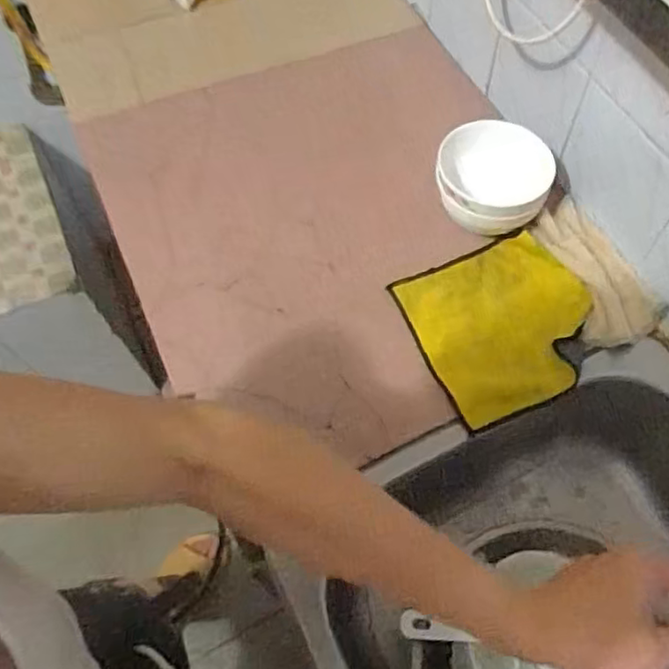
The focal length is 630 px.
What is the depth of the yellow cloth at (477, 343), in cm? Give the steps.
Edges: (425, 364), (584, 285)
True span ~ 17.3 cm
Apparent span = sqrt((584 - 425)**2 + (364 - 285)**2) = 178 px
Depth = focal length * true span / apparent span = 630 * 17.3 / 178 = 61.2 cm
